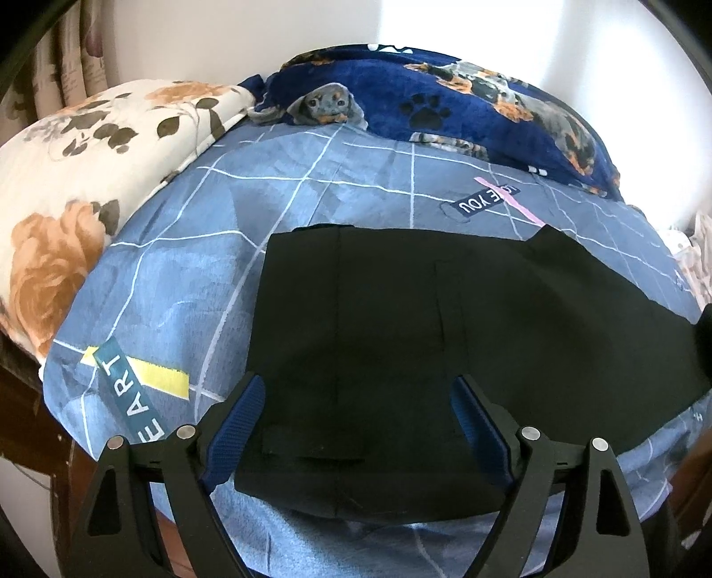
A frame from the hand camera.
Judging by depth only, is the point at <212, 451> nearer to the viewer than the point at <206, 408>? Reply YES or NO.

YES

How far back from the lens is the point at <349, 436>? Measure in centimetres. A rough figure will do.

11 cm

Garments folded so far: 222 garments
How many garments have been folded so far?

222 garments.

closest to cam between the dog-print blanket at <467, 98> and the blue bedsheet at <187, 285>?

The blue bedsheet

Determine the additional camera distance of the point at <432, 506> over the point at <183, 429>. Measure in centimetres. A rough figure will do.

3 cm

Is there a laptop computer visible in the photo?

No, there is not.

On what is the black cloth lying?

On the blue bedsheet.

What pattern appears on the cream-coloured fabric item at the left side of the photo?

It bears a floral pattern of large orange-brown flowers and dark leaves.

